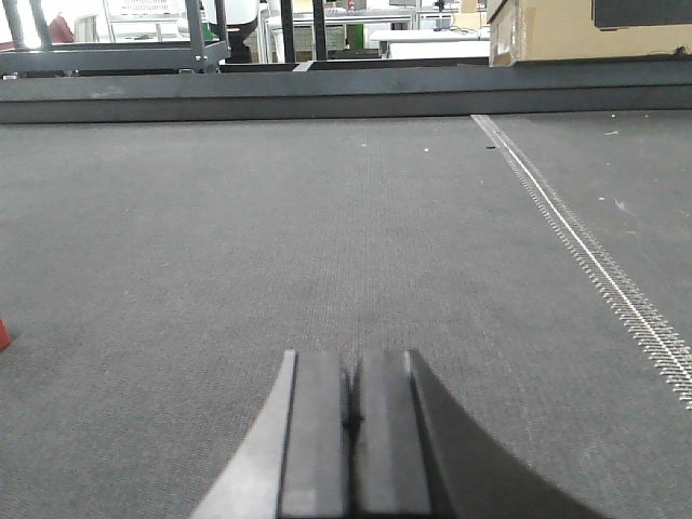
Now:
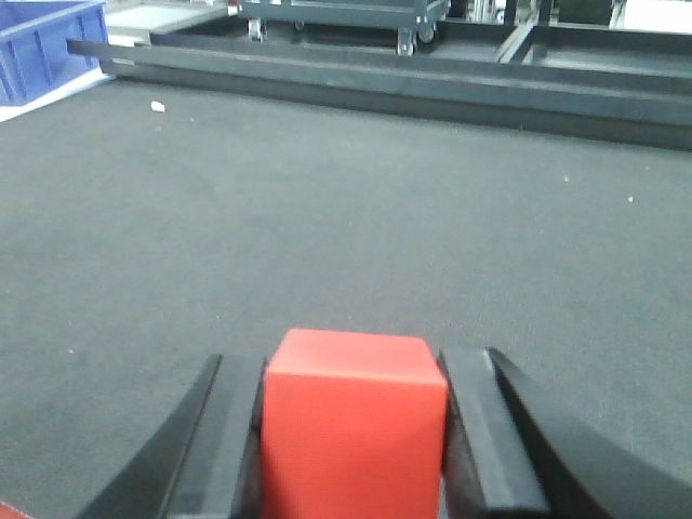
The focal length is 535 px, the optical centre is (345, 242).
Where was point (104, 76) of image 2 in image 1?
out of view
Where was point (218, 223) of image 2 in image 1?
out of view
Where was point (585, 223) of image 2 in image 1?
[389, 172]
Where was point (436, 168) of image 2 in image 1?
[229, 153]
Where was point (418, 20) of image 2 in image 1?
[198, 57]
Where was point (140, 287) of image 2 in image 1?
out of view
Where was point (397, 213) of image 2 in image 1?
[186, 193]
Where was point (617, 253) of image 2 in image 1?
[425, 188]
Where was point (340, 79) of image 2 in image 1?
[106, 89]
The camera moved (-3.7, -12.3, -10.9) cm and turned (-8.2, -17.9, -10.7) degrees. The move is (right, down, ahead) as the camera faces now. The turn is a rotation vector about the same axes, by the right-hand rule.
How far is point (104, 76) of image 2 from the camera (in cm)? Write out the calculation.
Same point in image 1: out of view, so can't triangulate
Depth by eye ~ 133.1 cm
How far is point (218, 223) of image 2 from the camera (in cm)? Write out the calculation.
Same point in image 1: out of view, so can't triangulate
Depth by eye ~ 73.1 cm
